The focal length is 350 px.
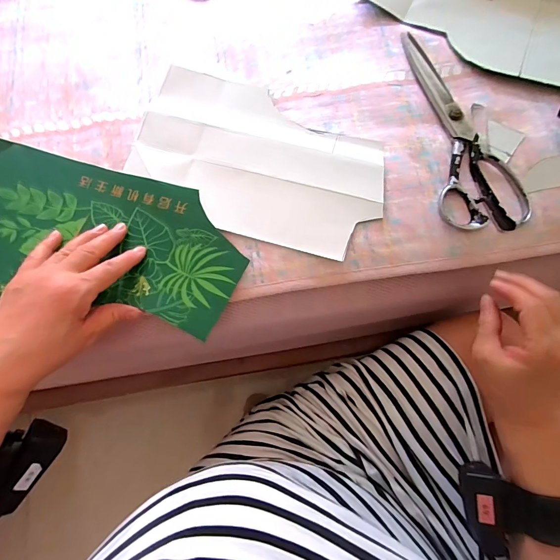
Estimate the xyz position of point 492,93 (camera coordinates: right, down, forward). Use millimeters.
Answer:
(251, -221, 416)

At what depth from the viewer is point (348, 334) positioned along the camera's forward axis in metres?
0.493

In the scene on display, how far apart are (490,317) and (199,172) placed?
33.1 centimetres

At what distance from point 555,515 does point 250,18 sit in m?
0.625

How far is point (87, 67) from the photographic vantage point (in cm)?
43.5

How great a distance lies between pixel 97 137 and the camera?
0.403 m

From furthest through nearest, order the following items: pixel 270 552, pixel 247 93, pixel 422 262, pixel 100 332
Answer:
1. pixel 247 93
2. pixel 422 262
3. pixel 100 332
4. pixel 270 552

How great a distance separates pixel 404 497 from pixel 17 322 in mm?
407

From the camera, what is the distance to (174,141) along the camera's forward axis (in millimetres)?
397

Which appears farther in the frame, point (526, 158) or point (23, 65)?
point (23, 65)

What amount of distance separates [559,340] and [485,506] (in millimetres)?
163

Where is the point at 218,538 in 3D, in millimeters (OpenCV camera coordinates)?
(-38, 159, 216)

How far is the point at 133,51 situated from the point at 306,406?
490 mm

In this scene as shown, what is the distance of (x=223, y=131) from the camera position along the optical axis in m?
0.399

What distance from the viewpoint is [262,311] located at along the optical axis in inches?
15.28

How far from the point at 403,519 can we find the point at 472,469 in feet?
0.285

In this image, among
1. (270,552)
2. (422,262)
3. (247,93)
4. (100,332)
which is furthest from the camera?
(247,93)

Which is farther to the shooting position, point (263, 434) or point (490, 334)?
point (263, 434)

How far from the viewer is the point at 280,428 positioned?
1.364 ft

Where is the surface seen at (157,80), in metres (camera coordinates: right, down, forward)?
(-0.150, -0.243, 0.429)

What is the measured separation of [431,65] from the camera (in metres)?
0.426

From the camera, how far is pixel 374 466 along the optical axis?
0.377 metres

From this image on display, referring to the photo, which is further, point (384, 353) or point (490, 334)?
point (384, 353)
